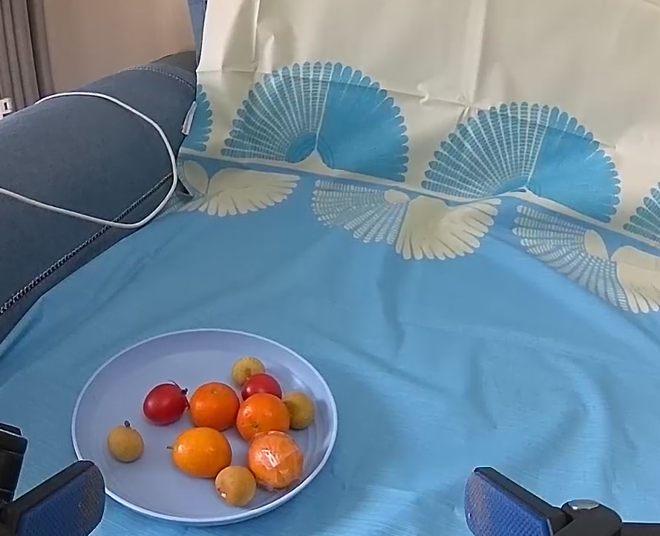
<question>Between pixel (x=308, y=508) and pixel (x=494, y=289), which is nearer the lens?</question>
<answer>pixel (x=308, y=508)</answer>
<question>How much larger is the depth of pixel (x=373, y=242) than that of pixel (x=6, y=161)? Use centimeters. Digits only.</question>
<answer>17.2</answer>
<question>depth of pixel (x=397, y=159)
Use centimeters. Digits only.</question>
<answer>75.5</answer>
